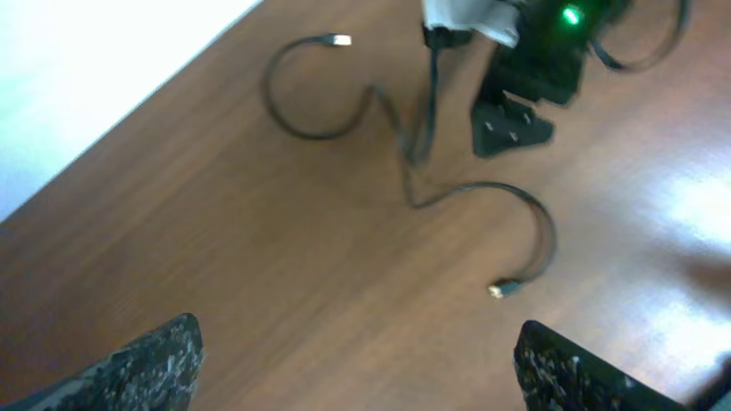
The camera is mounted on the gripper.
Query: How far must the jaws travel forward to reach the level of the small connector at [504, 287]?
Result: 27.6 centimeters from the fingertips.
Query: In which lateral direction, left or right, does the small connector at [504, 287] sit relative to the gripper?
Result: I'm going with right.
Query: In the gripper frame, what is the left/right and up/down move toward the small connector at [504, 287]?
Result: You'd move 16.1 centimeters to the right and 20.3 centimeters down.
